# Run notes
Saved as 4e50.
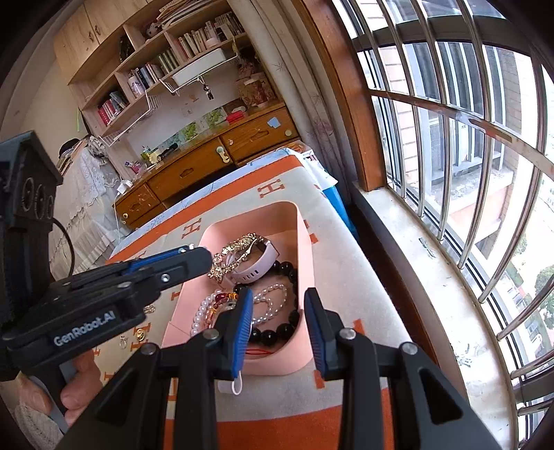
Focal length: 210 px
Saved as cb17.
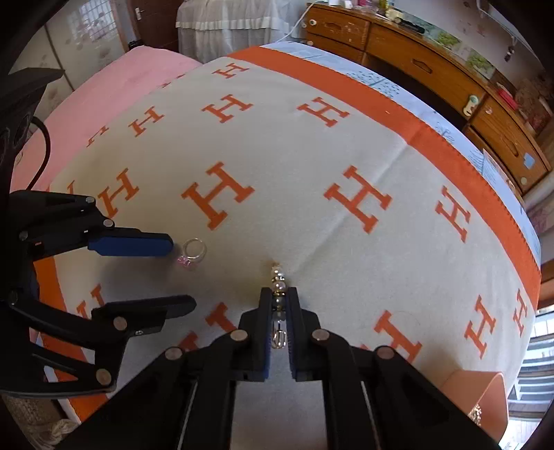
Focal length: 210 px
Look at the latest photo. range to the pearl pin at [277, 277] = 13.0 cm.
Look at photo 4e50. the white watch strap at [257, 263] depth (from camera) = 20.4 cm.
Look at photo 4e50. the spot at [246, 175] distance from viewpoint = 46.3 cm.
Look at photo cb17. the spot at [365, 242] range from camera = 14.2 cm.
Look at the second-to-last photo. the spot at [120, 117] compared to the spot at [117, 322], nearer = The spot at [117, 322].
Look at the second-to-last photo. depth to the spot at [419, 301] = 49.9 cm.
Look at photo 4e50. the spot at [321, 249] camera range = 22.7 cm.
